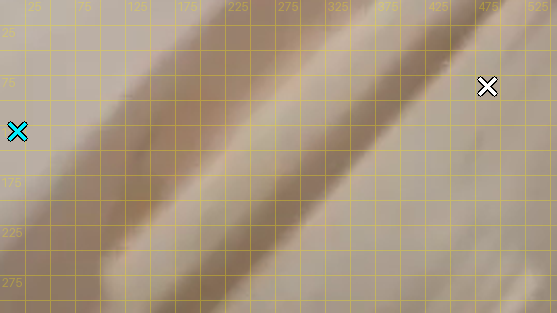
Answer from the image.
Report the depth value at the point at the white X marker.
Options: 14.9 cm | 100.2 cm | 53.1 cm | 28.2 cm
28.2 cm

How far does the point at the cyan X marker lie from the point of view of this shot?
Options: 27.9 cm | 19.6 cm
27.9 cm

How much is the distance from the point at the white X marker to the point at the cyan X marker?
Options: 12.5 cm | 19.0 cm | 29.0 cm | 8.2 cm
19.0 cm

